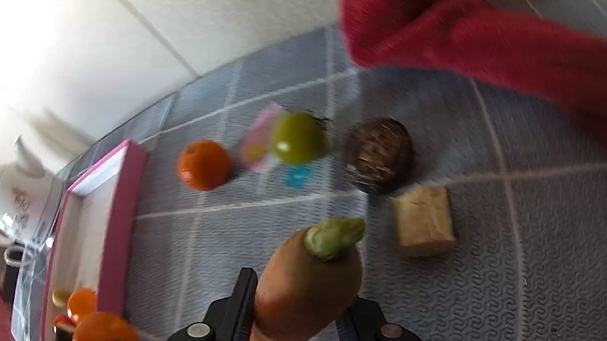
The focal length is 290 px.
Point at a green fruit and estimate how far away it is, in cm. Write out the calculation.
Location: (297, 134)
Opposite edges: (272, 141), (325, 136)
Span in the image = √((325 − 272)² + (141 − 136)²) = 53 px
Real span ≈ 3.2 cm
Distance = focal length × real span / span in the image = 290 × 3.2 / 53 = 17.5 cm
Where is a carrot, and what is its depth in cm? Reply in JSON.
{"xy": [310, 279], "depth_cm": 7.8}
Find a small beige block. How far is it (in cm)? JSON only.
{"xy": [421, 209], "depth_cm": 11.1}
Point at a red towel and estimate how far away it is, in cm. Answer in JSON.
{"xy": [411, 5], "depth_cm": 14.0}
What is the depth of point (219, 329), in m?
0.080
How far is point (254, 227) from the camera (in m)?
0.183
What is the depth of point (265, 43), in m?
0.284
